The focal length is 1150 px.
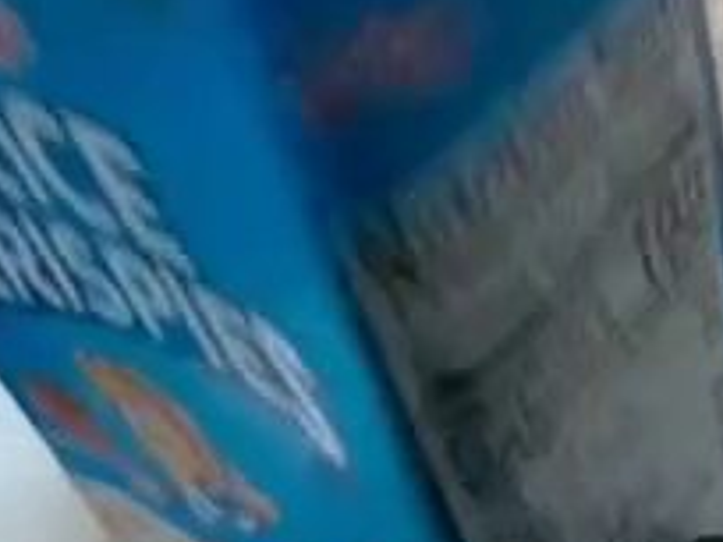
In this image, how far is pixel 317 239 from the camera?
0.074 metres

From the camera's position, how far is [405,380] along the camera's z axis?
0.263 ft

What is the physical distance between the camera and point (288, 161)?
0.071m

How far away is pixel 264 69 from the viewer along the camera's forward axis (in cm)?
6.8

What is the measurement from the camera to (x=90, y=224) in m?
0.094

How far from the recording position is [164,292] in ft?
0.303

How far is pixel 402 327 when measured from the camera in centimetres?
7.8

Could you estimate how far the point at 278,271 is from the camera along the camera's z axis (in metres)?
0.079
